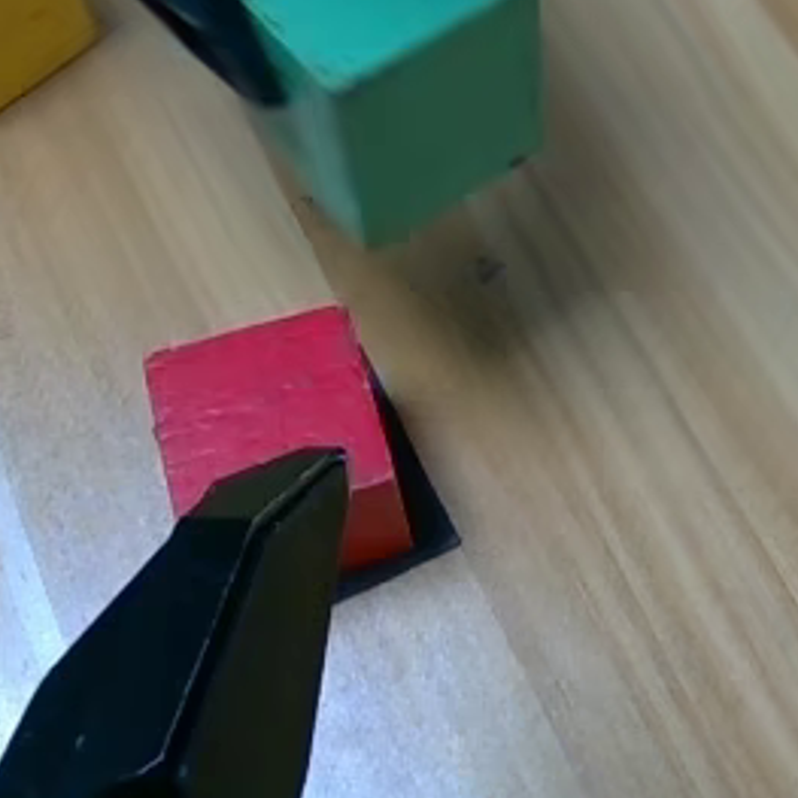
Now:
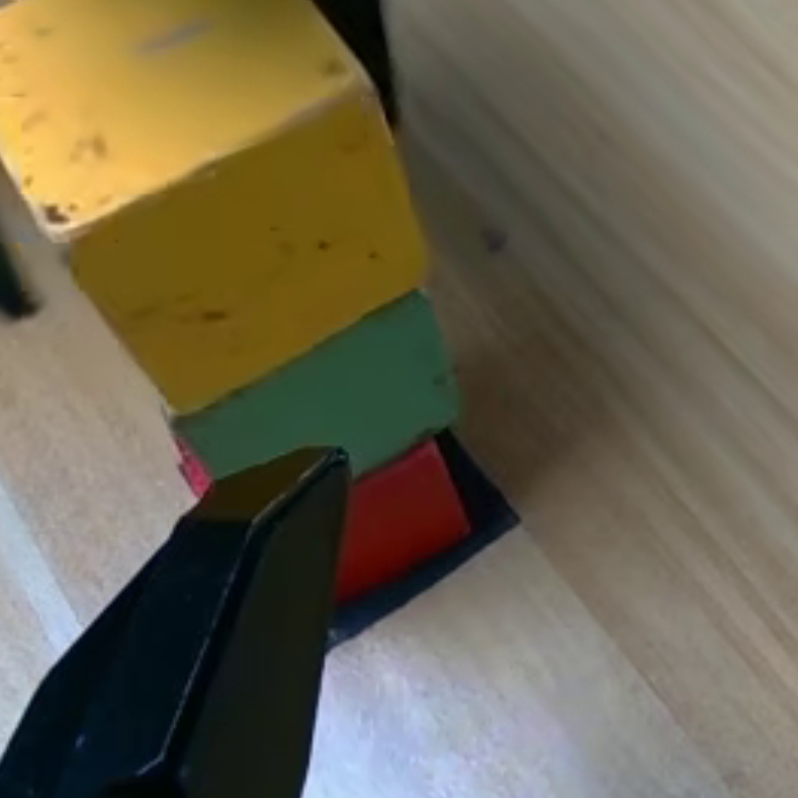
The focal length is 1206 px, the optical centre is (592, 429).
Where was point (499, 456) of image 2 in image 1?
[451, 478]
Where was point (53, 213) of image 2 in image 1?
moved
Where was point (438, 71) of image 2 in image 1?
hidden
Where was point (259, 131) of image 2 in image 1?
moved
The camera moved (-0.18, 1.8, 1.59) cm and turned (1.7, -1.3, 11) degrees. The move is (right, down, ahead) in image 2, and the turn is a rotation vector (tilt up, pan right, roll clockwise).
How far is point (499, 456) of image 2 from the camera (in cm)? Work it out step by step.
Match in image 1: (451, 478)
Lens distortion: small
Without the rotation = (451, 478) rotated by (-1.7, 1.3, -11) degrees = (494, 537)
Disparity in y = 537 - 456 = 81 px
Pixels from centre = 537 - 429 = 108 px
Depth = (focal length * move down - pixels from centre * move ahead) / disparity = (1206 * 1.8 - 108 * 1.59) / 81 = (2170.8 - 171.72) / 81 = 1999.08 / 81 = 24.7 cm
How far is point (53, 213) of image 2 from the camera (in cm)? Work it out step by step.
Match in image 1: it moved, so can't triangulate
Estimated depth ~ 13.2 cm
